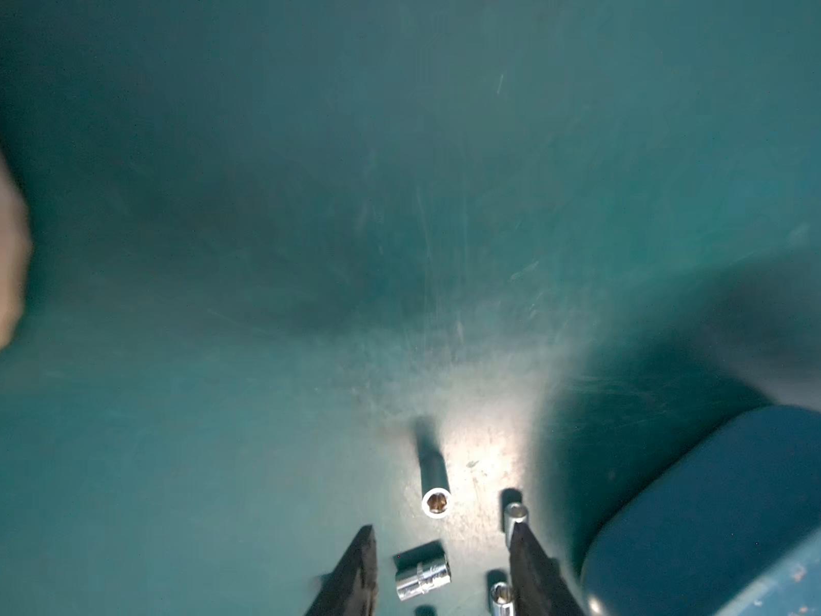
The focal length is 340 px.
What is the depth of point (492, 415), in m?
0.159
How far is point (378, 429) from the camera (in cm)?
15.5
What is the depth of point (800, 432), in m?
0.142
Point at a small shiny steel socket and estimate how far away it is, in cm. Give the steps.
Location: (420, 580)
Edge pixels: (396, 587), (449, 569)
Span in the image = sqrt((449 - 396)^2 + (587 - 569)^2) = 56 px
True span: about 2.7 cm
Distance = focal length * true span / span in the image = 340 * 2.7 / 56 = 16.4 cm
